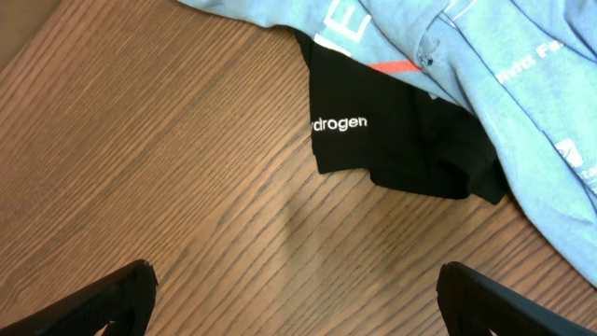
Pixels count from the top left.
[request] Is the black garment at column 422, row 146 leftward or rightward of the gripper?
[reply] right
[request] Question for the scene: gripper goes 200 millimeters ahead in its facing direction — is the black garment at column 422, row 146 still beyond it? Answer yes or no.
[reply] no
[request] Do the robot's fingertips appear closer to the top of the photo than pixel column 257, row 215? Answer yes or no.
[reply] no
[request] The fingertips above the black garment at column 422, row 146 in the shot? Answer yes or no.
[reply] no
